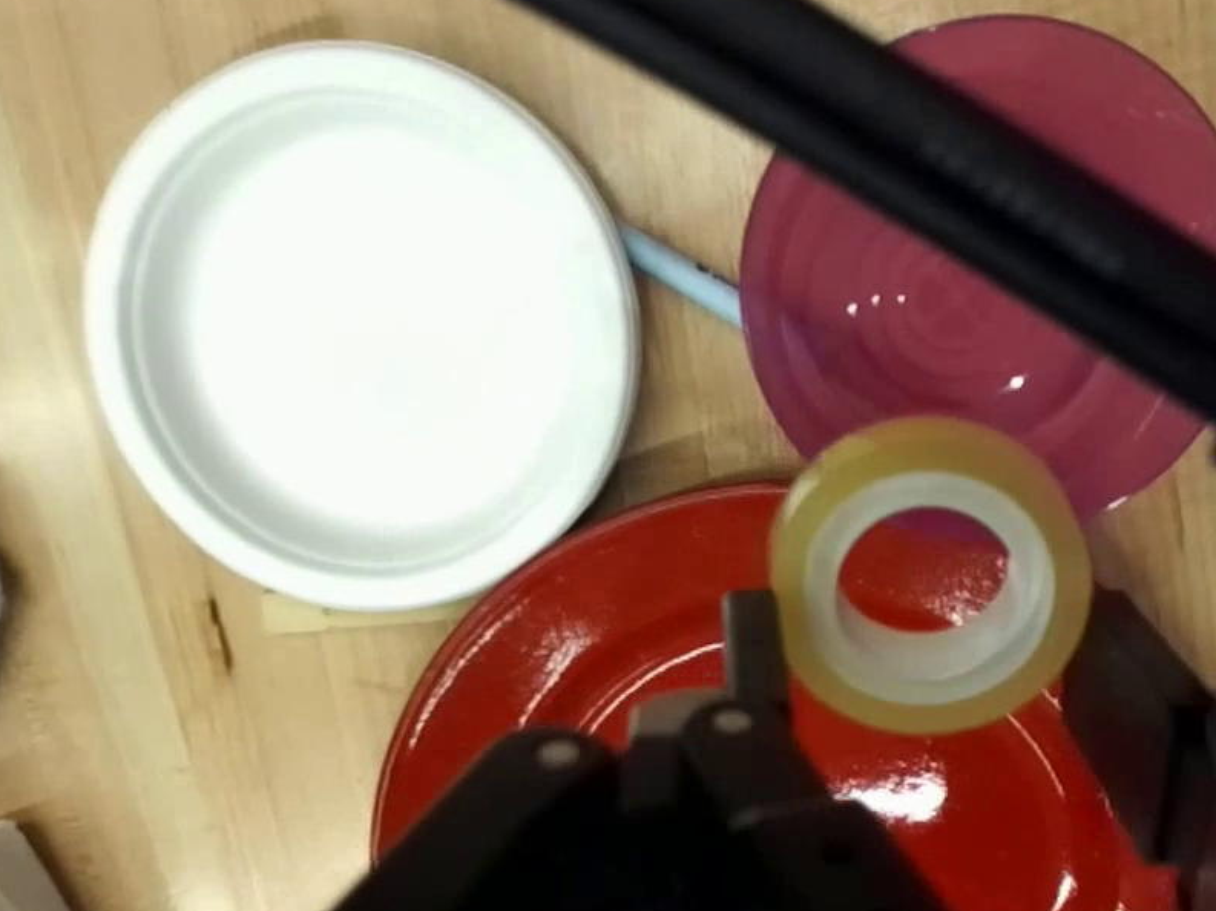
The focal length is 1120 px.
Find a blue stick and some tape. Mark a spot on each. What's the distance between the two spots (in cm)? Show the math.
Blue stick: at (683, 279), depth ~ 31.7 cm
Tape: at (934, 675), depth ~ 18.0 cm
Difference across the image ~ 10.6 cm
Depth difference = 31.7 - 18.0 = 13.7 cm
Straight-line distance = sqrt(difference across the image**2 + depth difference**2) = sqrt(10.6**2 + 13.7**2) = 17.3 cm
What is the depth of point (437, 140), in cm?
30.2
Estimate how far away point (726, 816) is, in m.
0.106
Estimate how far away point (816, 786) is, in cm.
11.3
